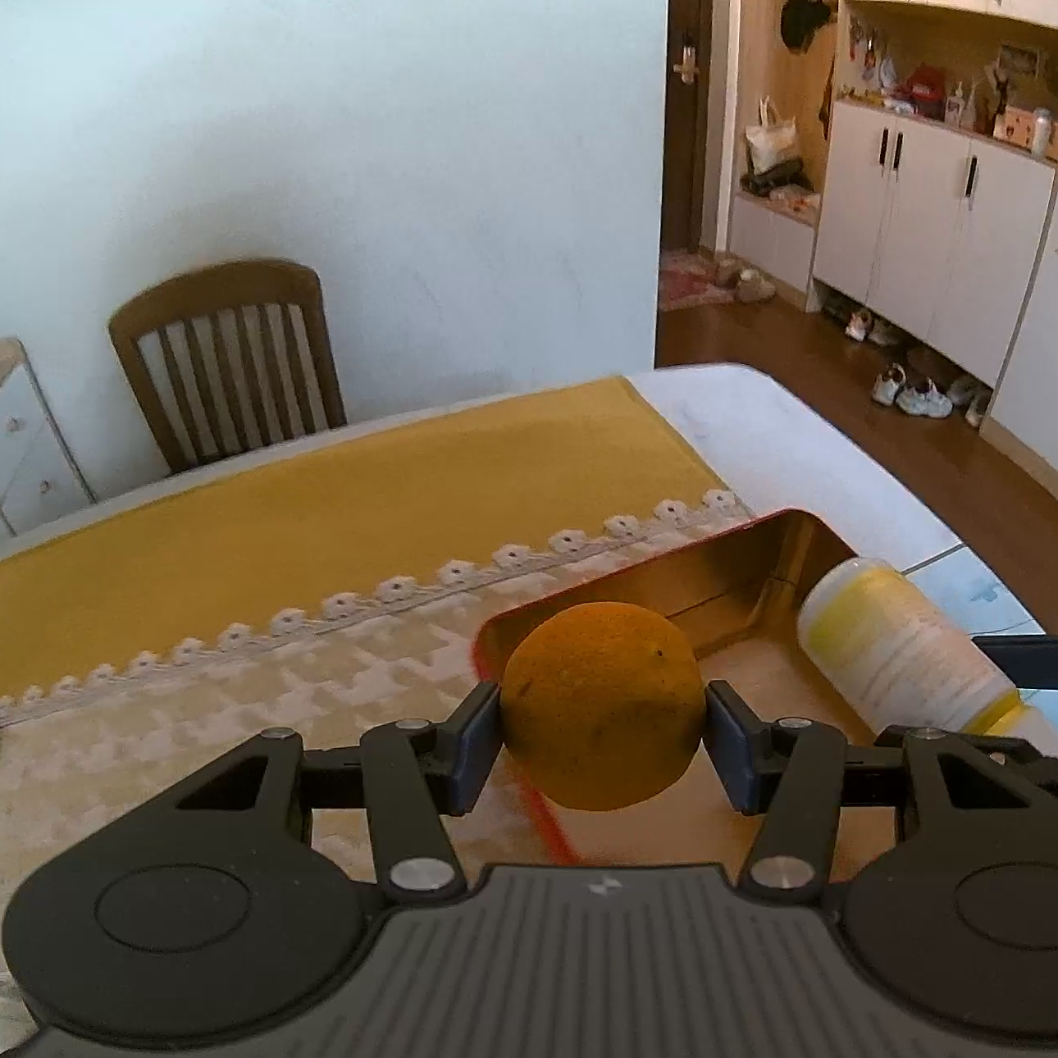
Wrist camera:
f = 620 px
What distance is the round orange ball from the camera at (centimeters)? Return JSON.
=> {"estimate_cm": 12.9}
To grasp the round orange ball, what opening width is needed (centimeters)? Return JSON.
=> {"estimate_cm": 4.6}
